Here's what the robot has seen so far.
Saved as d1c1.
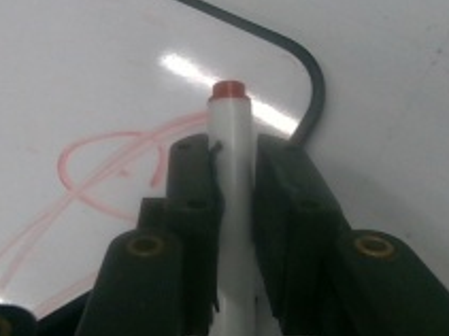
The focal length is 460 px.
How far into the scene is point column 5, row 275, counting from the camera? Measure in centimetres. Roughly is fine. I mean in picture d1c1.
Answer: 13 cm
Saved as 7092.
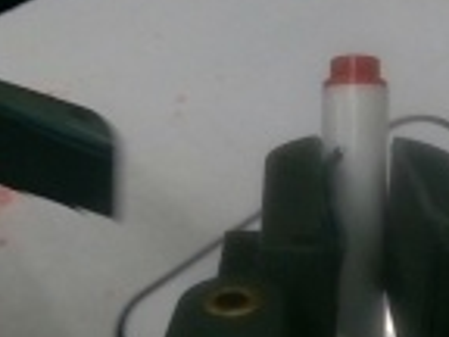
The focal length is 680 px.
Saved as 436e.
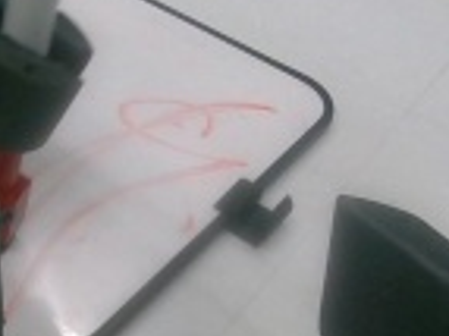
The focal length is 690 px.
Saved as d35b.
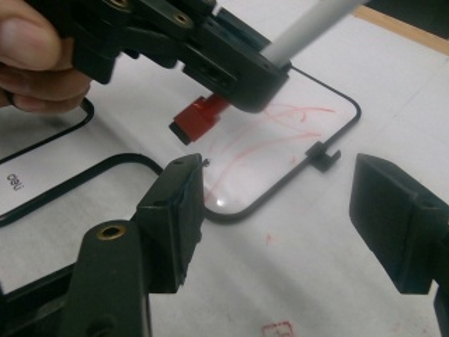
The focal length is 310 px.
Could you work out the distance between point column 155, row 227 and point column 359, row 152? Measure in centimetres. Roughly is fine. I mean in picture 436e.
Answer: 9 cm
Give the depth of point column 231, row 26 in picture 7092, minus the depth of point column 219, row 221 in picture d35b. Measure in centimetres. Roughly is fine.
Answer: 22 cm
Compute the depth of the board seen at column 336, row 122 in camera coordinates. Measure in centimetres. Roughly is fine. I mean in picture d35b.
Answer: 22 cm
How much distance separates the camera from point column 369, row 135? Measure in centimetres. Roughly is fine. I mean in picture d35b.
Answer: 22 cm
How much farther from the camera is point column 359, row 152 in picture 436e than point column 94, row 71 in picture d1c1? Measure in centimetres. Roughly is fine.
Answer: 11 cm
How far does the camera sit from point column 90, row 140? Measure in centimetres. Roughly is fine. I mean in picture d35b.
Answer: 20 cm
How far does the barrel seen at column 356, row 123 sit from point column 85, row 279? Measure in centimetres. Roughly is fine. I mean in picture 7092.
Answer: 20 cm
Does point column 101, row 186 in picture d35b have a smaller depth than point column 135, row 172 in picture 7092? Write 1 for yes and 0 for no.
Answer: 1
